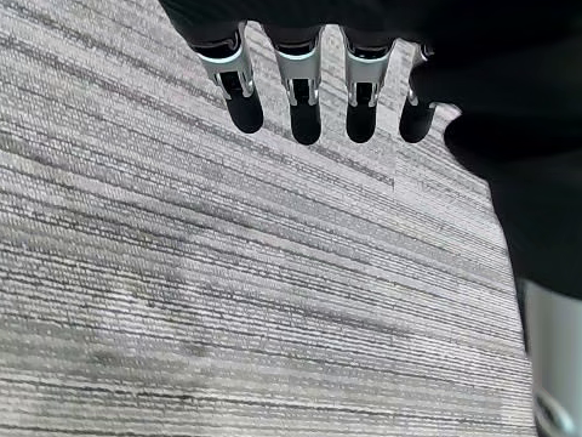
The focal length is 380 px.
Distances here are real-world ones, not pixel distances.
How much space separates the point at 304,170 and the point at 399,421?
273mm

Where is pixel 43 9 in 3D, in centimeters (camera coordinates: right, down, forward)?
(-19.6, -16.6, 32.1)

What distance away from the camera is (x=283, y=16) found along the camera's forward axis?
3.32 inches

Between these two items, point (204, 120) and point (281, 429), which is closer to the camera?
point (281, 429)

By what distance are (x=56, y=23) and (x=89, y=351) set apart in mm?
256

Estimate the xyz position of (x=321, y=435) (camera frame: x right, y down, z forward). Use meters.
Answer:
(0.028, 0.191, 0.336)

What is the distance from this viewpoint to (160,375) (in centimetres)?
29.1

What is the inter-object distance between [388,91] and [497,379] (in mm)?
395

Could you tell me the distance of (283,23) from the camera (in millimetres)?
87

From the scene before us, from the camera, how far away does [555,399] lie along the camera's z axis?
6.6cm

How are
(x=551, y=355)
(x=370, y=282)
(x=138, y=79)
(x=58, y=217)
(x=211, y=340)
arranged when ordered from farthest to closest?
(x=370, y=282)
(x=138, y=79)
(x=211, y=340)
(x=58, y=217)
(x=551, y=355)

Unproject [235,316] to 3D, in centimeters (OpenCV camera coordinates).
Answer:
(-4.6, 8.2, 32.7)

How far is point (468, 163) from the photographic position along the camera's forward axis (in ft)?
0.212

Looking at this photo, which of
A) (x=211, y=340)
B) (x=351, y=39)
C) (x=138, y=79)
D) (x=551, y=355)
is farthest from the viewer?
(x=138, y=79)

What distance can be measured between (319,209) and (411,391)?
215 millimetres

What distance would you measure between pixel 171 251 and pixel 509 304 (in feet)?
1.490

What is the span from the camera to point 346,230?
1.332 feet

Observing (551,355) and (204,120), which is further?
(204,120)

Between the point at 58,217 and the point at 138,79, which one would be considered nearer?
the point at 58,217

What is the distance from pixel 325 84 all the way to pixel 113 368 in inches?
13.79

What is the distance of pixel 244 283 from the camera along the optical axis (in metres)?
0.338

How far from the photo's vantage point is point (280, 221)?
372 mm

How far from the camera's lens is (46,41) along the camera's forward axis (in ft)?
1.035
